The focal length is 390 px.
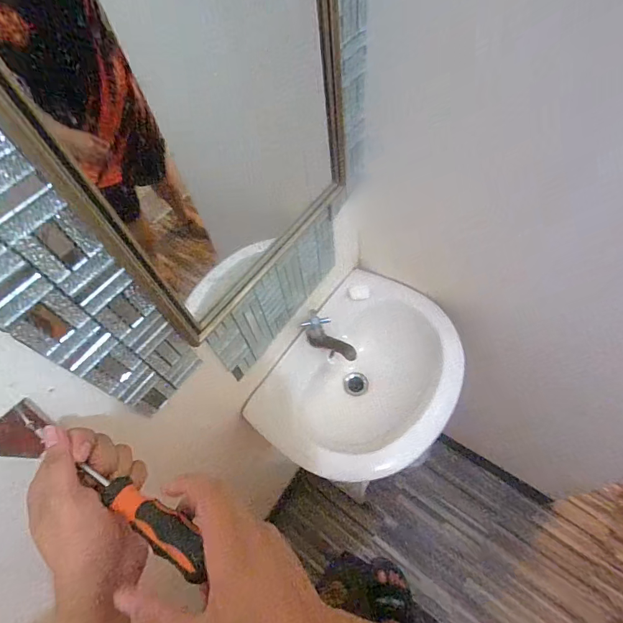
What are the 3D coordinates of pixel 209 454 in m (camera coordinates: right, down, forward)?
(-0.184, 0.256, 0.702)

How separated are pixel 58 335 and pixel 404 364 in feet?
2.20

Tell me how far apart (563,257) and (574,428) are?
255 mm

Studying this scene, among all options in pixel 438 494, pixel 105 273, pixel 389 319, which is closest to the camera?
pixel 105 273

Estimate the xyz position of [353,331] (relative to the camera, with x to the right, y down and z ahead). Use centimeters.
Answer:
(9.2, 4.3, 85.8)

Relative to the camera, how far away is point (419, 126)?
2.260ft

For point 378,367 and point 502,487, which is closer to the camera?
point 502,487

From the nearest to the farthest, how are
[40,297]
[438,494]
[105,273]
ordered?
1. [40,297]
2. [105,273]
3. [438,494]

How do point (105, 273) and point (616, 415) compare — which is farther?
point (616, 415)

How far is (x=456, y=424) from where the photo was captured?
30.89 inches

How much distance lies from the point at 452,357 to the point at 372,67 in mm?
554

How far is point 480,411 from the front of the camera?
0.72 meters

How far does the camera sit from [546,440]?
614 mm

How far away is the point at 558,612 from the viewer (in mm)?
549

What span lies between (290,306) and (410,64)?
18.04 inches

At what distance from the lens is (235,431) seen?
2.377ft

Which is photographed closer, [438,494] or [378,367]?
[438,494]

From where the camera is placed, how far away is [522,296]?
0.58 meters

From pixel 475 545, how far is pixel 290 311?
487 millimetres

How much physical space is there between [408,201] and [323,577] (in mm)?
702

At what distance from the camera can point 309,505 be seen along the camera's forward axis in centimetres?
71.2

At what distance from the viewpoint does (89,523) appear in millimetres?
298

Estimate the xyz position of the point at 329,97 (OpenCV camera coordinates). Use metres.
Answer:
(0.022, -0.257, 0.471)
